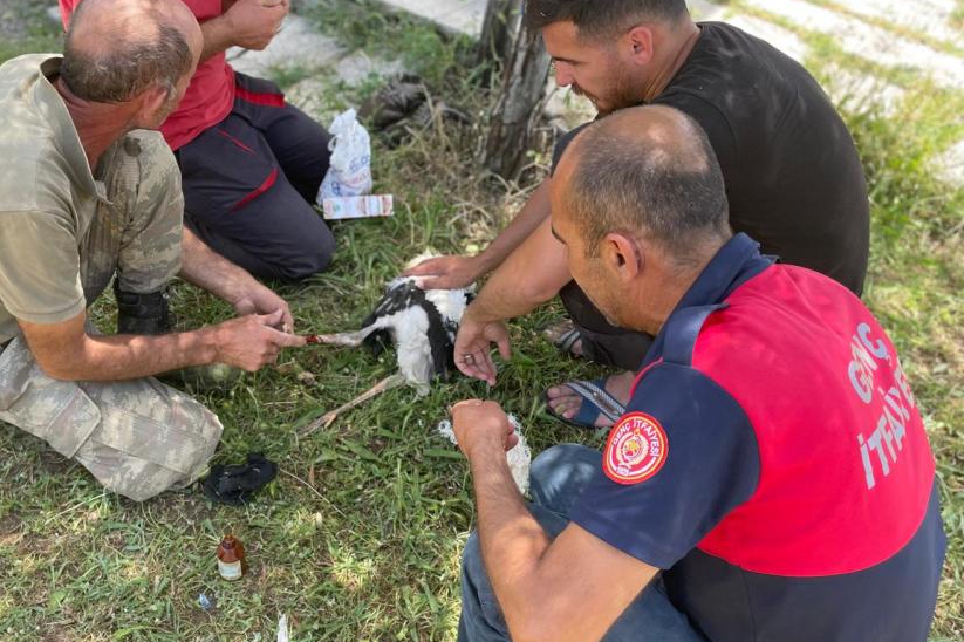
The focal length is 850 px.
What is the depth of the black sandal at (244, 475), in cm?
272.9
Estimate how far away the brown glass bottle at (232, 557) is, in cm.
249.8
